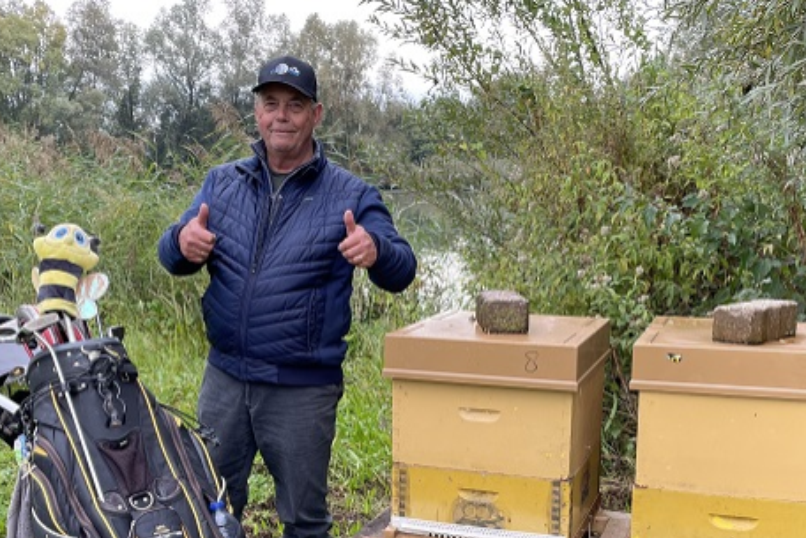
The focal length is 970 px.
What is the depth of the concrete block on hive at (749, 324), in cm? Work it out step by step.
Edge pixels: (712, 321), (797, 321)
Real size ~ 20.1 cm
Size in pixels = 797 - 712 = 85 px
Depth = focal length * real size / size in pixels = 970 * 20.1 / 85 = 229.4 cm
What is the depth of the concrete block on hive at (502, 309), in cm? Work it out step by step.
Edge pixels: (474, 312), (530, 312)
Real size ~ 14.5 cm
Size in pixels = 530 - 474 = 56 px
Depth = focal length * real size / size in pixels = 970 * 14.5 / 56 = 251.2 cm
